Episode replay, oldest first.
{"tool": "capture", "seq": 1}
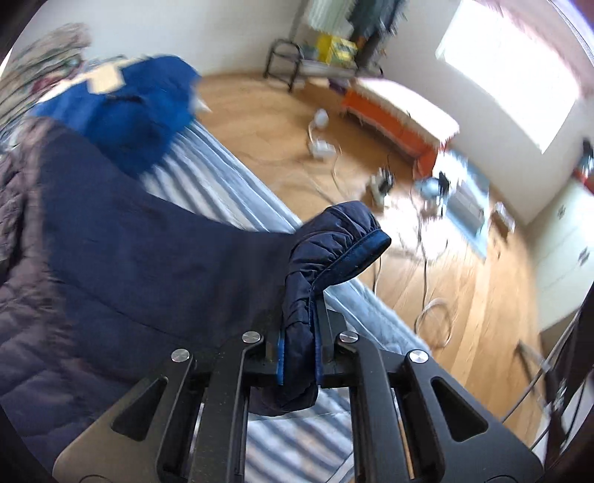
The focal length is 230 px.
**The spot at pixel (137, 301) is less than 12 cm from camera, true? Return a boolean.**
False

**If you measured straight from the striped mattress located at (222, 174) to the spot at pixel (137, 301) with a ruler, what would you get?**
Roughly 23.4 cm

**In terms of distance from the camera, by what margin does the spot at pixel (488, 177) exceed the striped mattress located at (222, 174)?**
Roughly 167.4 cm

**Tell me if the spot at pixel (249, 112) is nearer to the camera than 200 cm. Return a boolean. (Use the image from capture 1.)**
True

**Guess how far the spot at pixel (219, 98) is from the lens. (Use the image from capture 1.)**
Roughly 122.0 cm

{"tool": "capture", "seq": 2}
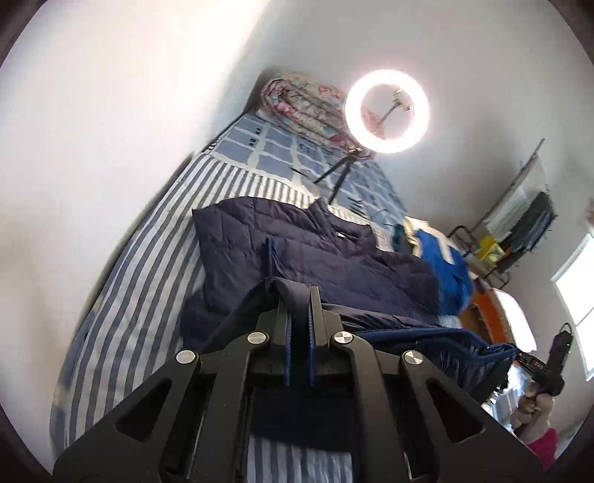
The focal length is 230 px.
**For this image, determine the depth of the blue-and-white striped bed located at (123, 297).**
Roughly 24.6 cm

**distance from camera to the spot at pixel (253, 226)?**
Roughly 42.7 cm

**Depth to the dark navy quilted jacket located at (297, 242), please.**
Roughly 46.2 cm

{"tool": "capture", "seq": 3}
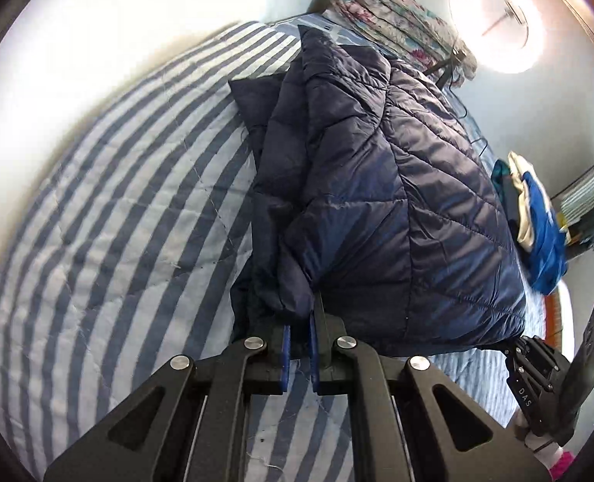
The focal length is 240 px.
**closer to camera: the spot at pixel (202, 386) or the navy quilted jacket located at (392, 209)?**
The spot at pixel (202, 386)

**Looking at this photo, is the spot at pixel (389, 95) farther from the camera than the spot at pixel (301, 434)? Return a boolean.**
True

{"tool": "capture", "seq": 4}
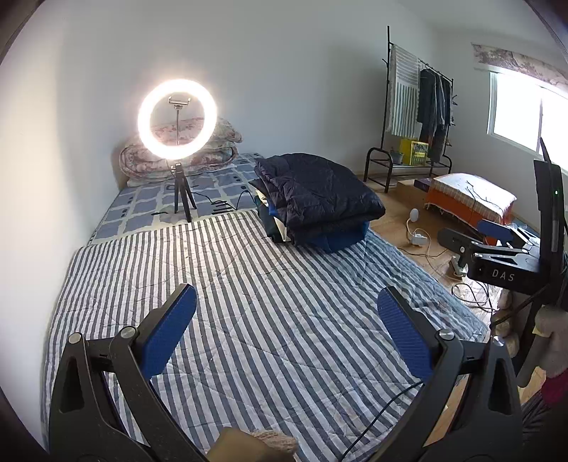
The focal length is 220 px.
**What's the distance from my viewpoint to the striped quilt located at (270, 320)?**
Roughly 38.5 cm

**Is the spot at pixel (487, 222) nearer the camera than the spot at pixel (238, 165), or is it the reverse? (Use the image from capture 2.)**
The spot at pixel (238, 165)

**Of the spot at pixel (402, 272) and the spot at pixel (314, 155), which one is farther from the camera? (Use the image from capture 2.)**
The spot at pixel (314, 155)

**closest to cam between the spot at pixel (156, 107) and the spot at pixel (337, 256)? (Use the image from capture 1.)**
The spot at pixel (337, 256)

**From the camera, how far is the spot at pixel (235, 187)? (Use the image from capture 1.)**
Roughly 32.8 cm

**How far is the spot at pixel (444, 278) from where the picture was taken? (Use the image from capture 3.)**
Roughly 10.6 cm

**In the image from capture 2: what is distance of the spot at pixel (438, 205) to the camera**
Roughly 184.4 cm

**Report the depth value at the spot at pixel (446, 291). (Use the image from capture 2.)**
Roughly 56.9 cm

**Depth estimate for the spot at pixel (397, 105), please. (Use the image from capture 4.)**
Roughly 166.0 cm

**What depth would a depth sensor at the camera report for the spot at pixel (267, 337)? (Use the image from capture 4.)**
Roughly 35.2 cm

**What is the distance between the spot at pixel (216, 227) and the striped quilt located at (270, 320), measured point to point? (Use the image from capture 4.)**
Roughly 39.2 cm

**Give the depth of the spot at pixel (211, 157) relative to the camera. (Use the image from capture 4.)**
Roughly 119.9 cm

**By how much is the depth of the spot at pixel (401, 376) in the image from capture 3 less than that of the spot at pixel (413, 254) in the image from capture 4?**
100.9 cm

